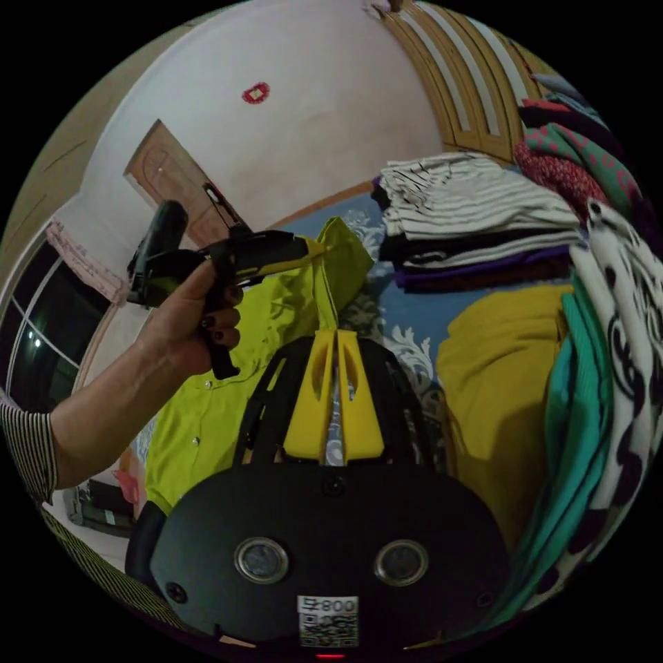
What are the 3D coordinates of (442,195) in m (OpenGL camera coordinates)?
(0.220, 0.286, -0.292)

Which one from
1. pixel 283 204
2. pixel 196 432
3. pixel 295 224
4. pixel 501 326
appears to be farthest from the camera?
pixel 283 204

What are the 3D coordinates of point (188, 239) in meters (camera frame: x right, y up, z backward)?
(-2.662, 1.792, -2.691)

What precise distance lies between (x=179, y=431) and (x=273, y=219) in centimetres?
295.5

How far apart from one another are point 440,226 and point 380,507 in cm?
33.3

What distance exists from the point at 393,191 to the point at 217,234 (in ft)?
11.355

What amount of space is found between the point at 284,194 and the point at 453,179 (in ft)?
8.546

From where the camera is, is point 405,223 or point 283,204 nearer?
point 405,223

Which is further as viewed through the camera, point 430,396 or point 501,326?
point 430,396

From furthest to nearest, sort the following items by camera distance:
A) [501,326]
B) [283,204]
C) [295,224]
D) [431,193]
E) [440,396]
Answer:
[283,204]
[295,224]
[431,193]
[440,396]
[501,326]

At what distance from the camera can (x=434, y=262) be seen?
265mm

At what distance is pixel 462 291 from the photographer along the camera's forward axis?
0.287 meters

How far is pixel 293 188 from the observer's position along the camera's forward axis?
2.106 m

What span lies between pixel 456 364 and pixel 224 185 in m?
3.302

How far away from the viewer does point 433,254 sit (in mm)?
259

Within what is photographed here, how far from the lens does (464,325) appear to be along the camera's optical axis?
0.185 metres

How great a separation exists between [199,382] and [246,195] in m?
2.849

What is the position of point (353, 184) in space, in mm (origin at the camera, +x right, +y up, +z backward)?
(256, 1985, -2038)

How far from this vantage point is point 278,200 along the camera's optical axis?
226.1 cm

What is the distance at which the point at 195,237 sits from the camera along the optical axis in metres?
2.715

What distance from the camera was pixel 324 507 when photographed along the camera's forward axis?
0.129ft

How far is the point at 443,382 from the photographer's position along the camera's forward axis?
18.5 centimetres

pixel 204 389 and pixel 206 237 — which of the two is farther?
pixel 206 237
